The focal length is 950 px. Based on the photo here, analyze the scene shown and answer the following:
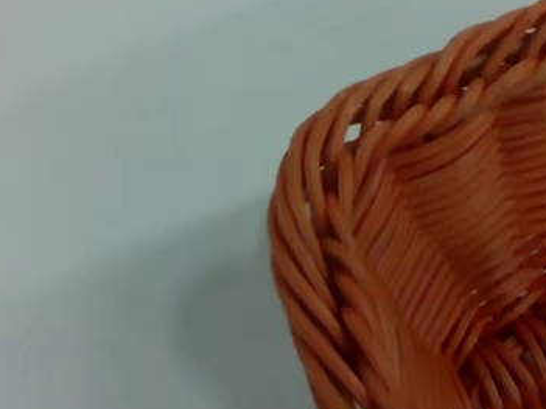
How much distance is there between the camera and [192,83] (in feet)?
1.192

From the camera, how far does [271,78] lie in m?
0.359

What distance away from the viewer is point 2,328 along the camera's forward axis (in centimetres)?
33.2

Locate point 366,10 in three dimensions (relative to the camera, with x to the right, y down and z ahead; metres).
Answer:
(0.036, -0.075, 0.366)

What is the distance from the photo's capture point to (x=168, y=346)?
1.055 feet

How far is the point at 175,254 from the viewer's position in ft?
1.099

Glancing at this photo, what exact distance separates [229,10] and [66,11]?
2.62 inches

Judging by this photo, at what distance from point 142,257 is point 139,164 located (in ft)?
0.123

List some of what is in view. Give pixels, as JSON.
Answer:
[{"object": "orange basket", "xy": [542, 328]}]

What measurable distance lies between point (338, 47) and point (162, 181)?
0.084 metres

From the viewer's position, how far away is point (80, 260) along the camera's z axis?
1.112 ft

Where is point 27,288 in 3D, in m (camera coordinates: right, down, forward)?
(-0.087, 0.030, 0.337)

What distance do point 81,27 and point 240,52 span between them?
6.6 centimetres

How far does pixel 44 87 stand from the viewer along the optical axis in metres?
0.371

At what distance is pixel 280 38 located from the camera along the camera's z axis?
36.6cm
